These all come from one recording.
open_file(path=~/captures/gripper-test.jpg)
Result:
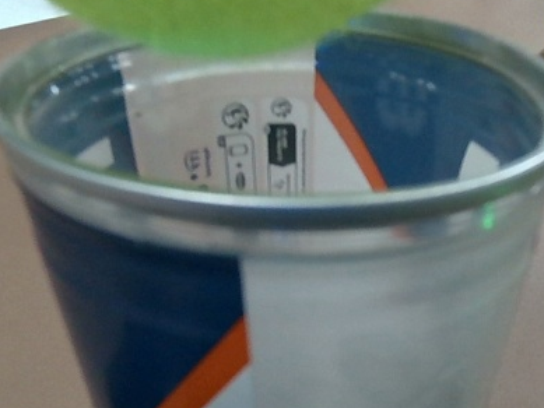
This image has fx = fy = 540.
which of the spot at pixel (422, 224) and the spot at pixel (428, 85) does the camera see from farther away the spot at pixel (428, 85)
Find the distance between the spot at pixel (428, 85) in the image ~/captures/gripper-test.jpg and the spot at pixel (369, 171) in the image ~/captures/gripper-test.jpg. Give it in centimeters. 2.8cm
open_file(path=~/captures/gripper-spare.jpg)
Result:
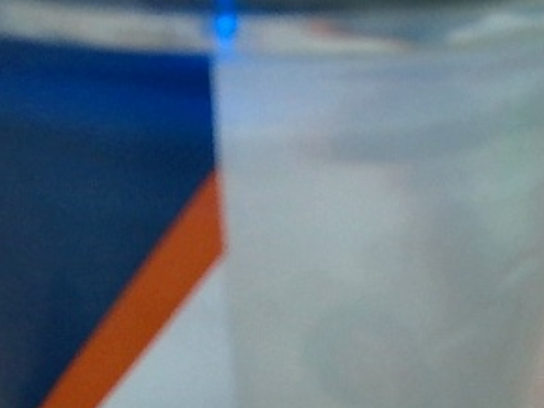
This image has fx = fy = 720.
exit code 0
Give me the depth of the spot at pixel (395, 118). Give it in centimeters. 8.1cm
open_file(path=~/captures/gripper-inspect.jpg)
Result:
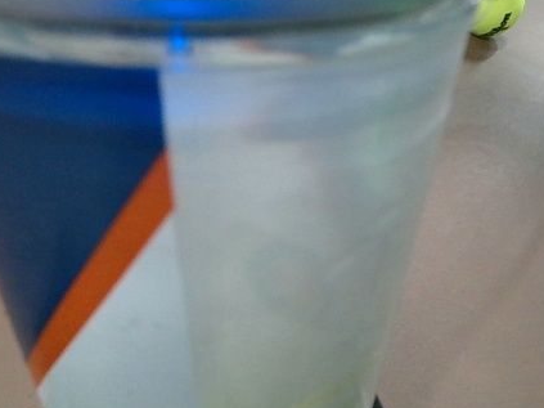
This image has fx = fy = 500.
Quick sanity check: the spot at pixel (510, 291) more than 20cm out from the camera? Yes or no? yes
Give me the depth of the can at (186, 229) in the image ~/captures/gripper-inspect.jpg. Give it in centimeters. 7.4cm
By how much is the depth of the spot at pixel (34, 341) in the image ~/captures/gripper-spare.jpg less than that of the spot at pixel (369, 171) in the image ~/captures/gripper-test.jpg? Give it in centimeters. 6.3cm
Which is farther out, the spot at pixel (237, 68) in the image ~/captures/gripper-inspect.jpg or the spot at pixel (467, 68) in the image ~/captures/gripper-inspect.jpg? the spot at pixel (467, 68) in the image ~/captures/gripper-inspect.jpg
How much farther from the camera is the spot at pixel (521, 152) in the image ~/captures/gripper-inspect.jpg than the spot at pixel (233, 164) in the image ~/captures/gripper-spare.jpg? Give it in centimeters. 36.9cm
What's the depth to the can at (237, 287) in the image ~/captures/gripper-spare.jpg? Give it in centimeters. 8.0cm
